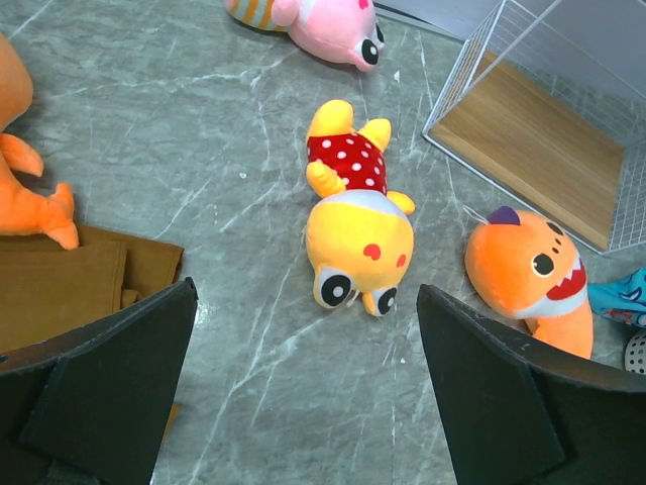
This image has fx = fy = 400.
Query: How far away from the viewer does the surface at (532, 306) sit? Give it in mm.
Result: 387 millimetres
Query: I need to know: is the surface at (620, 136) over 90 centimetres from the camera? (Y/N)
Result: N
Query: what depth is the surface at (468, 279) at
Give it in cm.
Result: 46.3 centimetres
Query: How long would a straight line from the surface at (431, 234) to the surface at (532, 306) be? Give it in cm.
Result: 13.2 centimetres
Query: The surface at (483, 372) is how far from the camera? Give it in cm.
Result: 8.8 centimetres
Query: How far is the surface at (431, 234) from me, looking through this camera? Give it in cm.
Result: 46.5 centimetres
